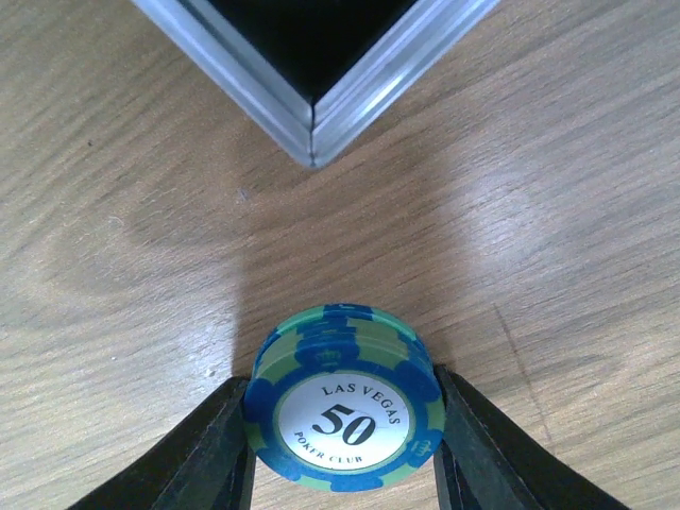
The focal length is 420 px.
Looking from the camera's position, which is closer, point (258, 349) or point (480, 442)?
point (480, 442)

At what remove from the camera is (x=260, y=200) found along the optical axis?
7.6 centimetres

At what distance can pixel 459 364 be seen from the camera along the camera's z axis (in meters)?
0.092

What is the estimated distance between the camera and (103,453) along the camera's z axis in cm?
10.5

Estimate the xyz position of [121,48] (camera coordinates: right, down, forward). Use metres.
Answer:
(-0.035, -0.033, 0.066)

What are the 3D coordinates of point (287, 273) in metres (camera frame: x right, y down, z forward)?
(-0.011, 0.003, 0.083)

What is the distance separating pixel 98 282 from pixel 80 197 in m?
0.018

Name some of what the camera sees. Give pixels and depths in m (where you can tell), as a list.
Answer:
- case (319,64)
- blue-and-teal chip (342,408): 0.079 m

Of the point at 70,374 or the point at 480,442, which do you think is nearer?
the point at 480,442

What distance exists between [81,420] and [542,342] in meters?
0.109

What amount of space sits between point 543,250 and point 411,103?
0.038 m

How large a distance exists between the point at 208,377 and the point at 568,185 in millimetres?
84

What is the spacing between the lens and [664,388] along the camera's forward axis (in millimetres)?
94

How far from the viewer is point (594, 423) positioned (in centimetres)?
9.9

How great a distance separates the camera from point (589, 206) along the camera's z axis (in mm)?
76

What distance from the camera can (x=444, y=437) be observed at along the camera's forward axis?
8.7 cm

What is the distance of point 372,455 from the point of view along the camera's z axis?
0.275 feet
